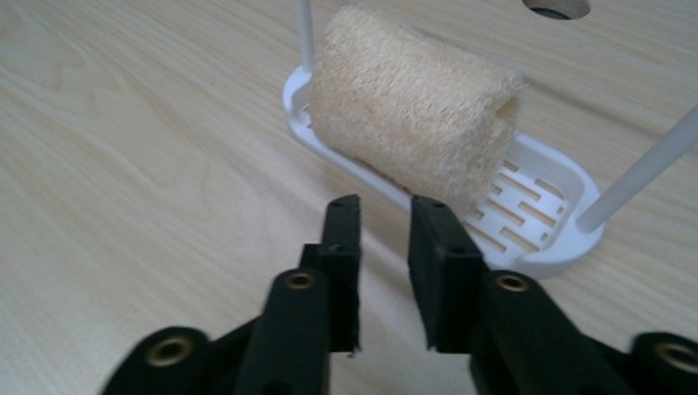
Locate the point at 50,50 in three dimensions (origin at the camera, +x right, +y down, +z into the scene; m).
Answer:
(-0.200, -0.099, 0.239)

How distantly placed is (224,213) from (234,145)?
0.042m

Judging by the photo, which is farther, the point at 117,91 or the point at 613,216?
the point at 117,91

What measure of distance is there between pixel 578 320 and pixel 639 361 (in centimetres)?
10.0

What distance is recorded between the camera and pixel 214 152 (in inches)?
7.41

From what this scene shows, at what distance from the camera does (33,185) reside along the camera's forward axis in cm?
17.8

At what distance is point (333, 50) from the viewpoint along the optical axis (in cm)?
13.9

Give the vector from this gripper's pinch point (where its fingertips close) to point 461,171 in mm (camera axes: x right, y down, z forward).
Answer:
(33, -16, 20)

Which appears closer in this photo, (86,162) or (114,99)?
(86,162)

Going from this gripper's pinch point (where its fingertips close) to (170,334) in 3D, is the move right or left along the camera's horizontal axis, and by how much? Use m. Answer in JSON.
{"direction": "left", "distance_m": 0.038}

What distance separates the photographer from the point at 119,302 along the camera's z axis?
145 millimetres

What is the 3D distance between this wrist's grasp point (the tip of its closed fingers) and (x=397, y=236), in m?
0.051

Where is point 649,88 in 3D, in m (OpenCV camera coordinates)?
(0.179, -0.065, 0.211)

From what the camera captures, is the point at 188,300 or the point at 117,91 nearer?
the point at 188,300

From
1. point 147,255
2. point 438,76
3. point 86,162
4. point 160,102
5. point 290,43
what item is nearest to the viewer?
point 438,76

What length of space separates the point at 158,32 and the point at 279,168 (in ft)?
0.508

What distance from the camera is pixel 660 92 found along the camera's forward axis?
0.684ft

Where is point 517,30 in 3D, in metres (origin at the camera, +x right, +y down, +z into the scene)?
(0.116, -0.115, 0.245)

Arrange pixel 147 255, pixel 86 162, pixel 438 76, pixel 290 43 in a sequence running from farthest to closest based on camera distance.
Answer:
pixel 290 43, pixel 86 162, pixel 147 255, pixel 438 76

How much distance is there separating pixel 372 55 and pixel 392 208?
69mm

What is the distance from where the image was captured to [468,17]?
25.3cm

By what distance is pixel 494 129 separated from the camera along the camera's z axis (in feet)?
0.460

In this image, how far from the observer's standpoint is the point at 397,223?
0.165m

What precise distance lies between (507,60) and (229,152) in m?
0.180

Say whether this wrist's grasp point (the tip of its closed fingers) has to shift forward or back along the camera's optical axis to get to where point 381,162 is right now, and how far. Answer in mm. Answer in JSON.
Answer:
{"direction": "forward", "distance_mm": 32}

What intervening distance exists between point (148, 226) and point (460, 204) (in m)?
0.138

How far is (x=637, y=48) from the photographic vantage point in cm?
23.2
